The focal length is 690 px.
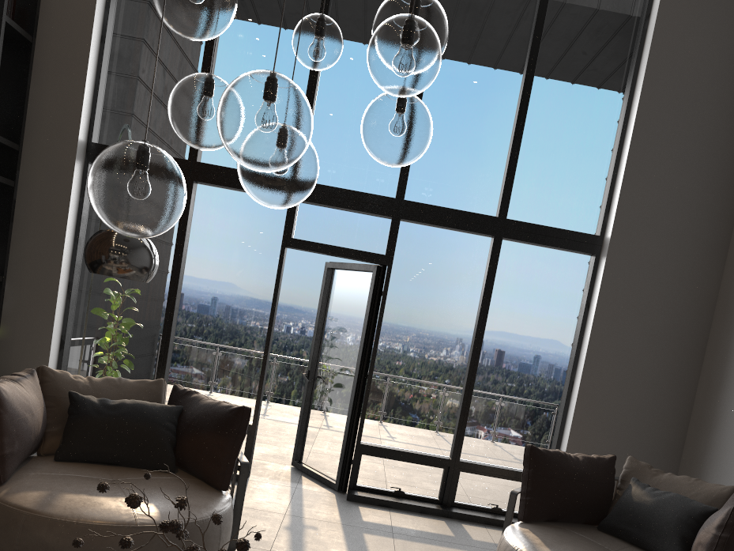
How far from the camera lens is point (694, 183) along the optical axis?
18.6 ft

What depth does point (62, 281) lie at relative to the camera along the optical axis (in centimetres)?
566

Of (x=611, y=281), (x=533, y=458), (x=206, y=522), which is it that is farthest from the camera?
(x=611, y=281)

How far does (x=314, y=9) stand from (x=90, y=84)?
6.17 ft

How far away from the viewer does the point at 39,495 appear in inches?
126

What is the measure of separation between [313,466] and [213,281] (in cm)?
189

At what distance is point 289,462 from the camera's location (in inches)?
260

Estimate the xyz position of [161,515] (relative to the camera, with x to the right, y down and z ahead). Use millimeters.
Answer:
(-1011, 1165, 3261)

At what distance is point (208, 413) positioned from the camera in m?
4.02

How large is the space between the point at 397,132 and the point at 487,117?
12.8 feet

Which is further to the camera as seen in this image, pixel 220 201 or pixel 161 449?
pixel 220 201

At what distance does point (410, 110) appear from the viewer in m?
2.28

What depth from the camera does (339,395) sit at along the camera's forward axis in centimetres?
606

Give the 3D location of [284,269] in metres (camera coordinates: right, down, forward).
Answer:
(-2.75, -0.16, 23.54)

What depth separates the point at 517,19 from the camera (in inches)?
237

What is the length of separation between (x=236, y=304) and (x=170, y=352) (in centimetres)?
69

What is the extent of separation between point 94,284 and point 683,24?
203 inches

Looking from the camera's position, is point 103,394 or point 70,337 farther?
point 70,337

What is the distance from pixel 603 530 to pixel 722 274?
2.50 m

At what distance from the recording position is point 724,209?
5666mm

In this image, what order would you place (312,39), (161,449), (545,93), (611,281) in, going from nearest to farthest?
(312,39), (161,449), (611,281), (545,93)

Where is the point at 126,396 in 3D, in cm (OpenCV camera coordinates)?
(-150, 75, 425)

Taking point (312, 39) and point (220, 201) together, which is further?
point (220, 201)
